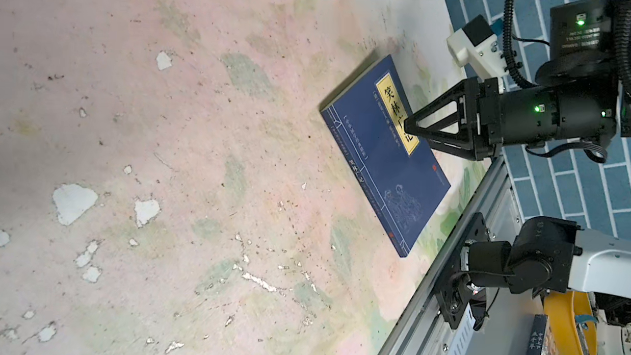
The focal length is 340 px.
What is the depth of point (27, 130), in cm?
17.5
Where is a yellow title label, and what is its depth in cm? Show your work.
Location: (386, 86)
Edge pixels: (382, 78), (413, 150)
Apparent size = √((413 − 382)² + (150 − 78)²) = 78 px
Physical size ≈ 9.2 cm
Depth = focal length × physical size ÷ apparent size = 340 × 9.2 ÷ 78 = 40.1 cm
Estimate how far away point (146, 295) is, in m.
0.204
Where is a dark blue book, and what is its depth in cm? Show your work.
Location: (393, 163)
Edge pixels: (353, 80), (429, 219)
Apparent size = √((429 − 353)² + (219 − 80)²) = 158 px
Physical size ≈ 19.3 cm
Depth = focal length × physical size ÷ apparent size = 340 × 19.3 ÷ 158 = 41.5 cm
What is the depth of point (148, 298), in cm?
20.5
